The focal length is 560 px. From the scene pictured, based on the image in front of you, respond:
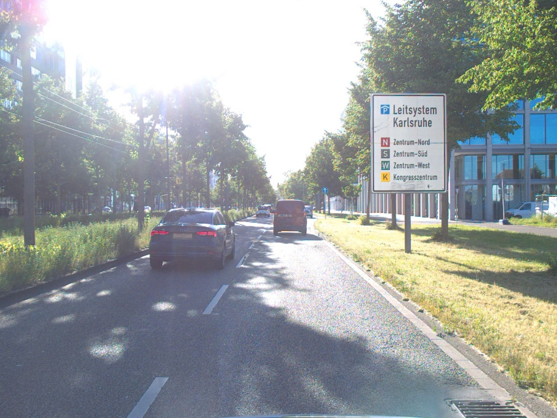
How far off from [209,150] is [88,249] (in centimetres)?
2786

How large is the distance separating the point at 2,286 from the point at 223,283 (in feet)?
13.6

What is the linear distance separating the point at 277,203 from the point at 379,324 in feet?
68.8

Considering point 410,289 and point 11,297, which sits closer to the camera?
point 11,297

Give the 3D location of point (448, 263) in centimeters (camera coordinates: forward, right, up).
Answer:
(1464, 448, -138)

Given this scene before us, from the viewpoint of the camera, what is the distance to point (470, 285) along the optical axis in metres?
10.7

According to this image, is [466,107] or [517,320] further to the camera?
[466,107]

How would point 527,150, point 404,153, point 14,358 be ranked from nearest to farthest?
point 14,358 → point 404,153 → point 527,150

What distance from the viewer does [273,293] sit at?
10.3 m

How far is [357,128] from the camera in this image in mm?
30610

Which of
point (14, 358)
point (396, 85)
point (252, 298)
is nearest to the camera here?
point (14, 358)

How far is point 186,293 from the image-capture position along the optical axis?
33.3 ft

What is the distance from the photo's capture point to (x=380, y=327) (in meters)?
7.48

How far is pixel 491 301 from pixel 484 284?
2.04 m

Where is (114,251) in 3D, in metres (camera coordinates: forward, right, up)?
(14.81, -4.27, -1.06)

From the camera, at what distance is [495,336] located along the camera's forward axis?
641cm

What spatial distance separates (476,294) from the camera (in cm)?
961

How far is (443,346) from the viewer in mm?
6483

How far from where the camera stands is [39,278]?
10.1 meters

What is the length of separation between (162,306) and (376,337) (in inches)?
143

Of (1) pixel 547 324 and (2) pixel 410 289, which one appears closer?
(1) pixel 547 324

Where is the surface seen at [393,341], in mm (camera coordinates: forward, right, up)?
(6663, 1373, -1507)

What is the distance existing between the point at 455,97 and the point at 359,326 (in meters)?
12.7
